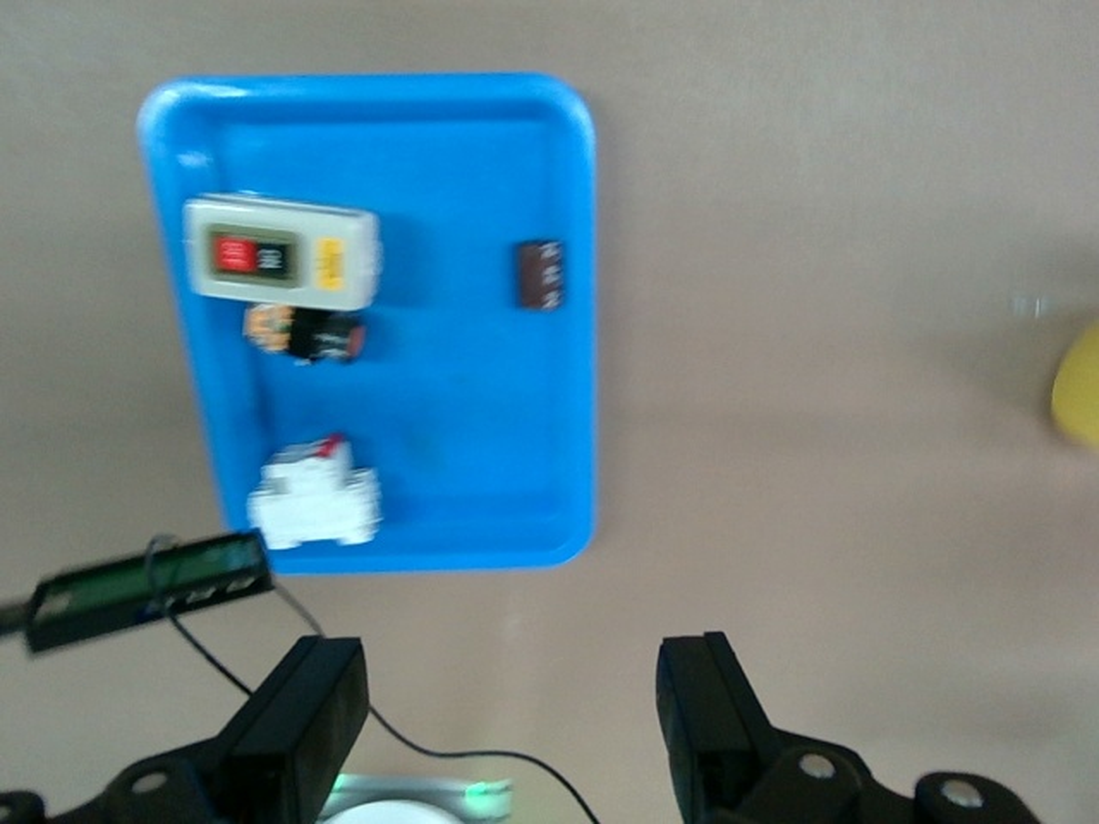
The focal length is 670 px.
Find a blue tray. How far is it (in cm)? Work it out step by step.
Position in the image: (467, 395)
Endpoints: (365, 75), (371, 570)
Span in the image = √((371 - 365)² + (570 - 75)²) = 495 px
Physical span ≈ 32.8 cm
Distance from the camera = focal length × physical span / span in the image = 670 × 32.8 / 495 = 44.4 cm
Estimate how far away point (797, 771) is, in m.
0.10
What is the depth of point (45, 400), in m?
0.47
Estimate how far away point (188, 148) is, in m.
0.39
